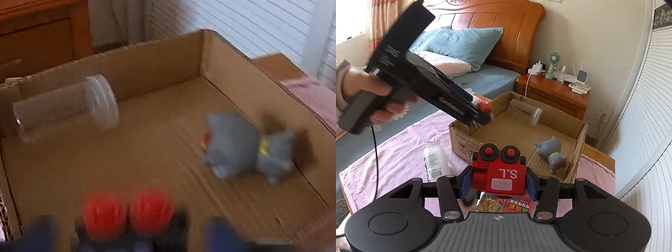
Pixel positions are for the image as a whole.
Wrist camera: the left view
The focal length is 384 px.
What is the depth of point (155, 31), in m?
1.353
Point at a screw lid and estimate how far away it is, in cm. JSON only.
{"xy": [103, 102], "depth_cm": 33.7}
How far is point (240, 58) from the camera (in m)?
0.360
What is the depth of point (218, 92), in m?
0.413
